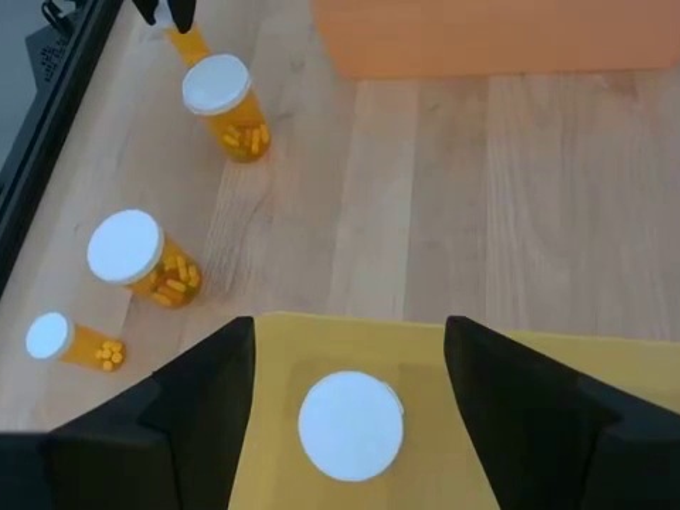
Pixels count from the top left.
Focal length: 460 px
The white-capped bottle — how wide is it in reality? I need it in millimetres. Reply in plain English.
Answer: From the image, the width of the white-capped bottle is estimated at 44mm.
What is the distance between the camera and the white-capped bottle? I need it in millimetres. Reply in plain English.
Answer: The white-capped bottle sits 193mm from the camera.
